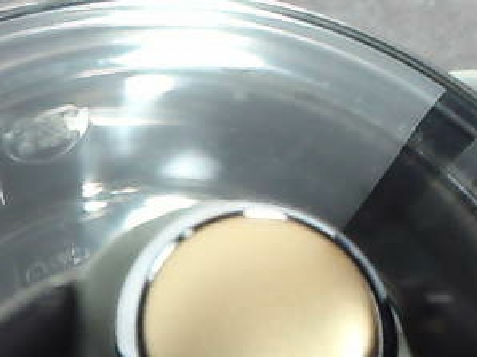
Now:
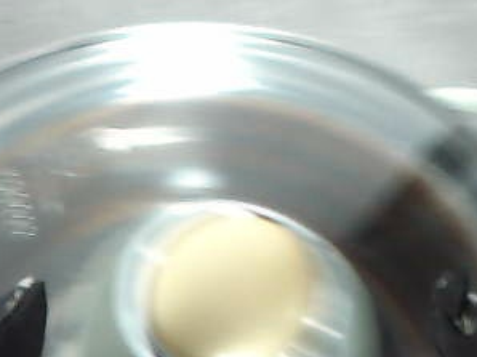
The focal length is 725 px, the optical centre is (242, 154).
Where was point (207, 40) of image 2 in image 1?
[185, 7]
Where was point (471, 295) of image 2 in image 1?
on the gripper
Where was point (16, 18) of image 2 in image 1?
out of view
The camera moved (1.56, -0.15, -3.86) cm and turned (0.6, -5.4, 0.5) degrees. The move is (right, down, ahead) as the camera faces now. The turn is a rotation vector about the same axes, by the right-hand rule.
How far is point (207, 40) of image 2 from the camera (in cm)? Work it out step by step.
In image 1: (185, 7)
Lens distortion: small
With the camera's turn undone = (185, 7) rotated by (-0.6, 5.4, -0.5) degrees = (252, 16)
Disparity in x = 252 − 207 = 45 px
Pixels from centre = 252 − 242 = 10 px
Depth = (focal length × move right − pixels from centre × move ahead) ÷ disparity = (725 × 1.56 − 10 × (-3.86)) ÷ 45 = (1131 − (-38.6)) ÷ 45 = 1169.6 ÷ 45 = 26.0 cm
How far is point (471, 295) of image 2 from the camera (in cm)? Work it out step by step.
In image 1: it moves with the camera, so can't triangulate
Estimated depth ≈ 11.8 cm
